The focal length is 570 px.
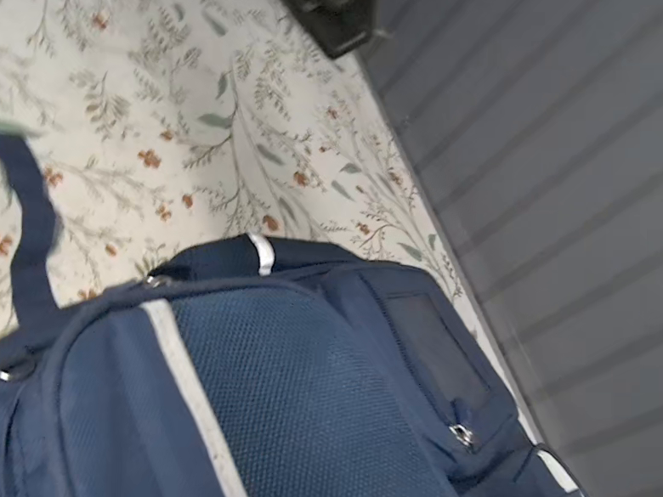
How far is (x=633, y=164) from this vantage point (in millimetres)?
536

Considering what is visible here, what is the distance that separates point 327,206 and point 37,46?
0.837 feet

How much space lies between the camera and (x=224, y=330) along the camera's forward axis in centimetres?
20.2

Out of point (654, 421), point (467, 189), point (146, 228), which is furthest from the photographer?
point (467, 189)

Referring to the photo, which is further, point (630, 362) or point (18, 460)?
point (630, 362)

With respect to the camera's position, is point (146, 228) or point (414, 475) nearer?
point (414, 475)

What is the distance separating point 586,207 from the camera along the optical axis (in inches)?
22.16

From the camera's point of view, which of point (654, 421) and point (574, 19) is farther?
point (574, 19)

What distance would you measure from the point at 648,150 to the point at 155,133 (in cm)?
41.6

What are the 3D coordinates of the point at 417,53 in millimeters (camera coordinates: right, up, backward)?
(100, 214, -733)

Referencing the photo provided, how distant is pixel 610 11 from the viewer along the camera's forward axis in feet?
1.84

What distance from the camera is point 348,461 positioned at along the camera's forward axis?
0.668 feet

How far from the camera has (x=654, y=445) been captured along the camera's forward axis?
50.5cm

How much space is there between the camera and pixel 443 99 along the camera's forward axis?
0.70 m

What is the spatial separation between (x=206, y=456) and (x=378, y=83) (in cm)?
66.6

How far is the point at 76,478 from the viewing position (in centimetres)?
15.1

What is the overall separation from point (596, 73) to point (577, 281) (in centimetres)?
17.8

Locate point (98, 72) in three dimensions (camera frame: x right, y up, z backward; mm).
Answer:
(-175, 119, -432)

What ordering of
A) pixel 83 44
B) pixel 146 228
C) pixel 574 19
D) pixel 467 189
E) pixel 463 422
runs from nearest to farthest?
pixel 463 422 < pixel 146 228 < pixel 83 44 < pixel 574 19 < pixel 467 189

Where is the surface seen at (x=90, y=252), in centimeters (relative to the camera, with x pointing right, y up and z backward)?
(-14.8, -0.4, -34.2)

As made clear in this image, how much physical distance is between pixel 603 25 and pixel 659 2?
45mm

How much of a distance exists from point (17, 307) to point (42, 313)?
0.01 meters

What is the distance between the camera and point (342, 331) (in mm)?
242
